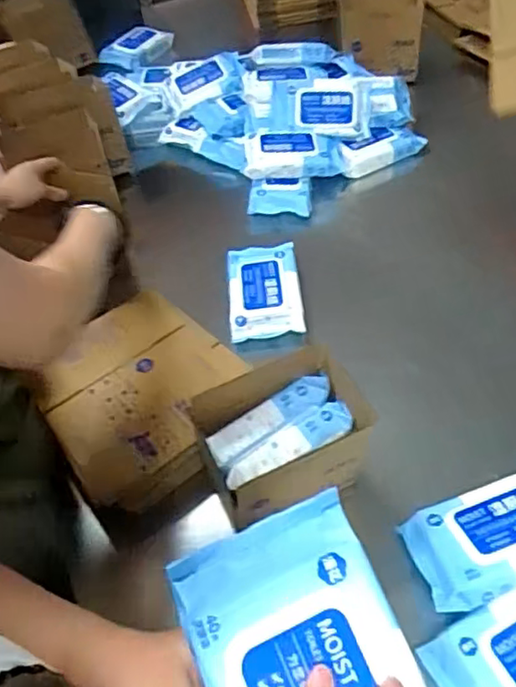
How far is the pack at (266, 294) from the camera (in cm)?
92.6
